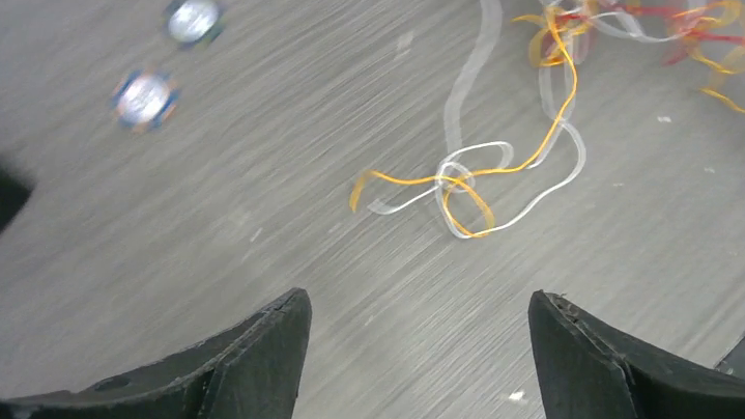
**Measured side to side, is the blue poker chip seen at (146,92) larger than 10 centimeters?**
No.

